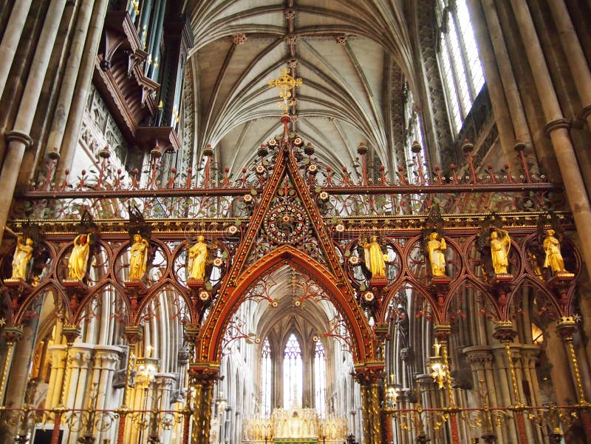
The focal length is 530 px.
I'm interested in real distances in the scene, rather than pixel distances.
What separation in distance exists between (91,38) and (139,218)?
4311 millimetres

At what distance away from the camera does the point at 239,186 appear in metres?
8.06

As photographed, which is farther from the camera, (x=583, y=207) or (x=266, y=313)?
(x=266, y=313)

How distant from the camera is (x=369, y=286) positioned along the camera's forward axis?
277 inches

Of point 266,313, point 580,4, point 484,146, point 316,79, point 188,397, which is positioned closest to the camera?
point 188,397

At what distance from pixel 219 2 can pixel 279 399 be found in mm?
34088

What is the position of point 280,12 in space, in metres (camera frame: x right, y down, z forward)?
(-0.61, -8.44, 21.50)

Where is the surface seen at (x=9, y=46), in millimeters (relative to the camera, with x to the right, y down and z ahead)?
(-4175, -2566, 7773)

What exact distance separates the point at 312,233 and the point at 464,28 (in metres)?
9.37

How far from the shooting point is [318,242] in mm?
7359

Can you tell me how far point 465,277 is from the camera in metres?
7.02

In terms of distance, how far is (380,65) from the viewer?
22828 millimetres

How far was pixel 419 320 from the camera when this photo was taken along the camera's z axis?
16797 millimetres

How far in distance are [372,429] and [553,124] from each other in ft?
16.4

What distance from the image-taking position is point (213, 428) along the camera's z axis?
901 inches

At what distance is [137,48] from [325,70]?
45.4ft

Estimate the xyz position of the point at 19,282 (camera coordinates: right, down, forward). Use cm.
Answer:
(-352, 77, 677)

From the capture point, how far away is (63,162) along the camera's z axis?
27.0 ft

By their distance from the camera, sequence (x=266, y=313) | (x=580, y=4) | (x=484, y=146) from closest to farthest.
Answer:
1. (x=580, y=4)
2. (x=484, y=146)
3. (x=266, y=313)

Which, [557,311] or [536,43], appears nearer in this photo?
[557,311]

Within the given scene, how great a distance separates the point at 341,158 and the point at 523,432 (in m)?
23.2

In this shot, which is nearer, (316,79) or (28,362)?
(28,362)

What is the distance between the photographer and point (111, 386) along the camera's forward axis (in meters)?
11.3
